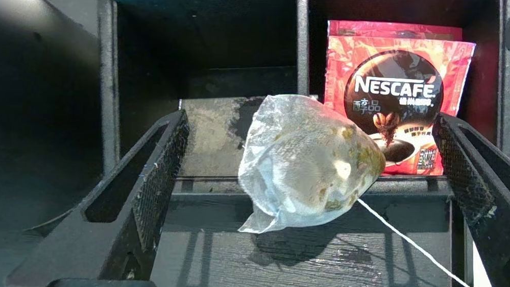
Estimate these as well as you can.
<question>Hey, how wide's the tea bag @ (312,163) (millimetres)?</question>
<answer>Approximately 54 mm.</answer>
<question>Please tell me whether the tea bag @ (312,163) or the black organizer @ (214,44) is farther from the camera.</question>
<answer>The black organizer.</answer>
